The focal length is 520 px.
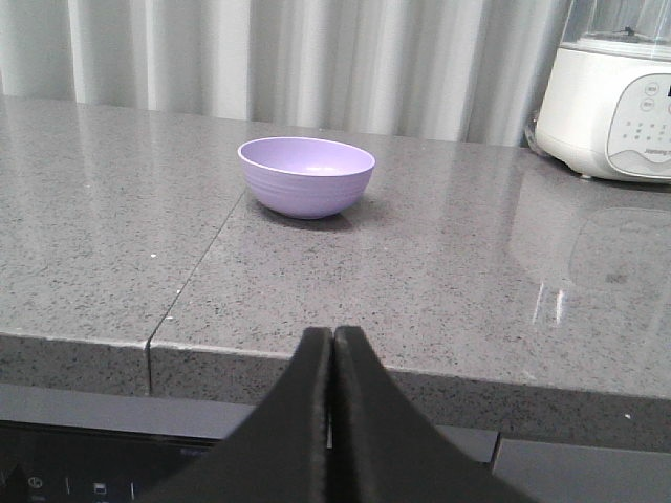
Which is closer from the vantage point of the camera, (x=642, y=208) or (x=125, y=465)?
(x=125, y=465)

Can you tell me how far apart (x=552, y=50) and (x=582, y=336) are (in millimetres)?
638

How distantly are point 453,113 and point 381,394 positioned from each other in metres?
0.87

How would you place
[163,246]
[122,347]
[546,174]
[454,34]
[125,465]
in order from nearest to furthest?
1. [122,347]
2. [125,465]
3. [163,246]
4. [546,174]
5. [454,34]

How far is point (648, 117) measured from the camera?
66.6 cm

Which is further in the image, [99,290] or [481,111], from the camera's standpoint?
[481,111]

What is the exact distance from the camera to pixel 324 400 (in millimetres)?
88

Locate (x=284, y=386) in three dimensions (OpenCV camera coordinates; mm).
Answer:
(-9, 26, 90)

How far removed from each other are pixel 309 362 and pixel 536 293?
1.165ft

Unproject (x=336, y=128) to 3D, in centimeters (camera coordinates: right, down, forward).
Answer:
(0.2, -19.2, 92.7)

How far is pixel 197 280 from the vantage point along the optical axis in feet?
1.26

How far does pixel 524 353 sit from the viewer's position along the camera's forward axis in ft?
1.11

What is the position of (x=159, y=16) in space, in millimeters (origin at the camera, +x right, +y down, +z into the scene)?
(-283, -355, 848)

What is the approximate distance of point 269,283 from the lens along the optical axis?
0.39 meters

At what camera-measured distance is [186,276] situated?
38.9 cm

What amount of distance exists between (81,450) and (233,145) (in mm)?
471

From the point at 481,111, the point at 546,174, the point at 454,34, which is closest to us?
the point at 546,174

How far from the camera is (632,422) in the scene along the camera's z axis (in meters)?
0.32

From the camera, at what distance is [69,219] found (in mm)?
462

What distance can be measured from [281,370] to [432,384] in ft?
0.30

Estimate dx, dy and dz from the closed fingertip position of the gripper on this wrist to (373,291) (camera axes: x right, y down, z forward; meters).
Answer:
(0.029, 0.012, 0.273)

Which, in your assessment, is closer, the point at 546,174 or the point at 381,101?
the point at 546,174

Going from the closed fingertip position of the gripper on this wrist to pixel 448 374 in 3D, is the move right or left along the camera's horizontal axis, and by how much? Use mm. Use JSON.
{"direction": "right", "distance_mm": 67}

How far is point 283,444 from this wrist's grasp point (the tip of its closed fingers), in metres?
0.05

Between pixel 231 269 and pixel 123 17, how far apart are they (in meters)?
0.68

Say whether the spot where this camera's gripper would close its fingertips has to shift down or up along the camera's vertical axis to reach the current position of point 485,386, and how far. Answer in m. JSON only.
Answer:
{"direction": "down", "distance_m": 0.060}

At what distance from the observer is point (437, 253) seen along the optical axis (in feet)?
1.53
